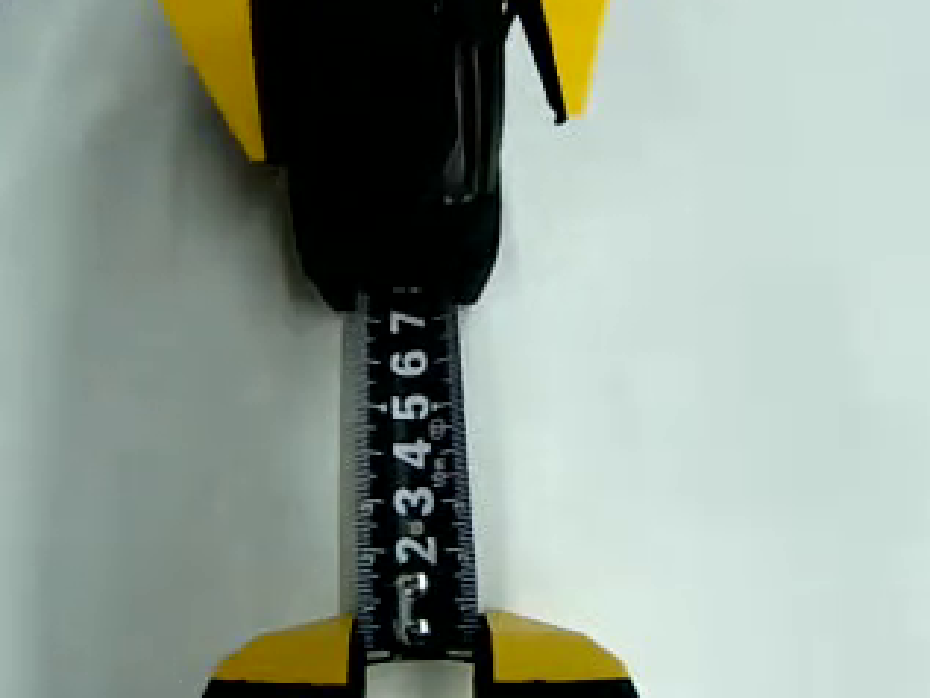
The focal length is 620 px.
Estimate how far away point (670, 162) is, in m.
0.170
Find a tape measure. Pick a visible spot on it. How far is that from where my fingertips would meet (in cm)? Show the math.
Where the fingertips would meet: at (445, 613), depth ≈ 12.5 cm
Tape measure: at (420, 608), depth ≈ 10.9 cm
Ahead = object depth - fingertip depth = 10.9 - 12.5 = -1.6 cm
Right of the fingertips ≈ -0.5 cm
Down from the fingertips ≈ -0.9 cm
Straight-line distance = √(ahead² + right² + down²) = √((-1.6)² + (-0.5)² + (-0.9)²) = 1.9 cm
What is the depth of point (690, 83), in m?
0.183
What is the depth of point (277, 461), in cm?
13.9
